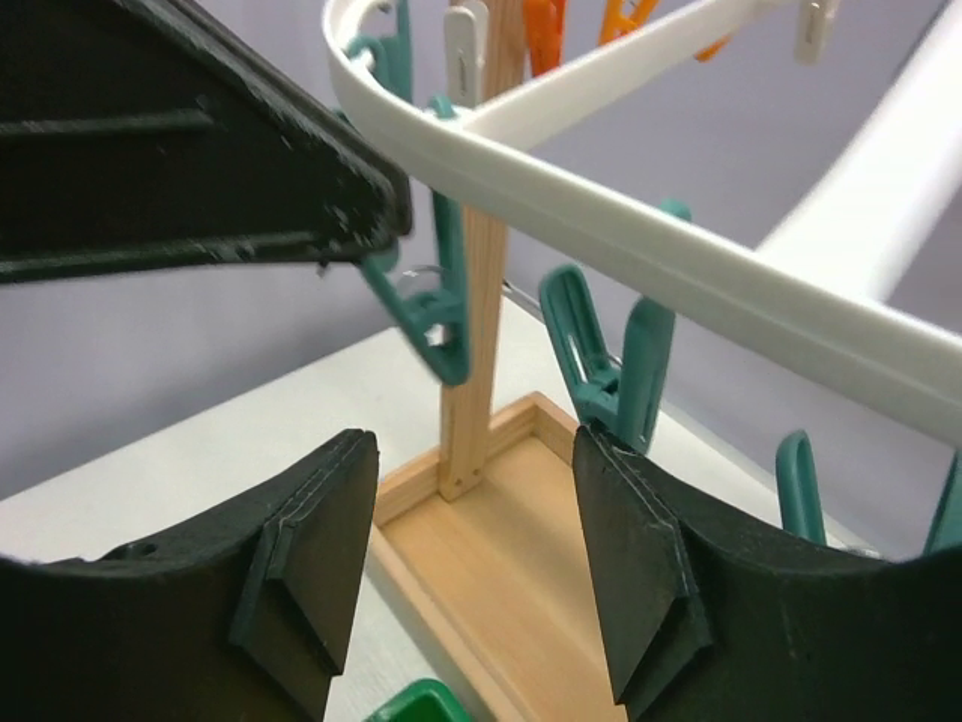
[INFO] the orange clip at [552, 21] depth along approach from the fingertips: 9 inches
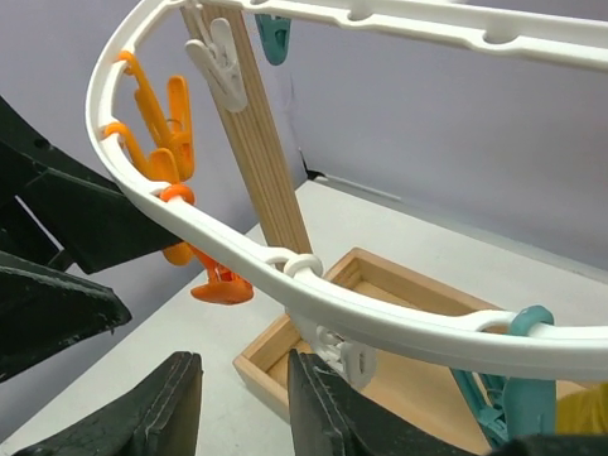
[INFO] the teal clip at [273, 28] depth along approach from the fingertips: 11 inches
